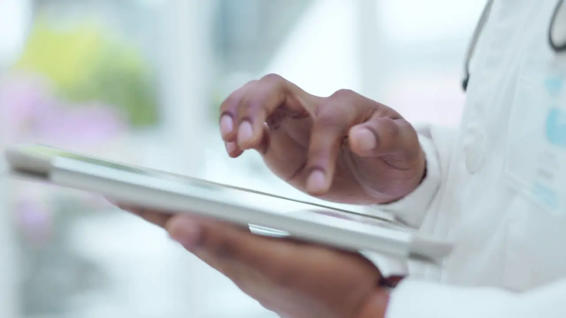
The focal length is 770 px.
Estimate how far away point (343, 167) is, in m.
0.51
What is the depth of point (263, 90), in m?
0.45
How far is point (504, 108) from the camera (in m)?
0.45
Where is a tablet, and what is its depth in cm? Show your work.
Pixel: (223, 202)
Edges: (5, 155), (450, 250)
Span in the image = sqrt((450 - 5)^2 + (250 - 155)^2) = 455 px
Actual span ≈ 21.3 cm
Depth = focal length * actual span / span in the image = 770 * 21.3 / 455 = 36.0 cm
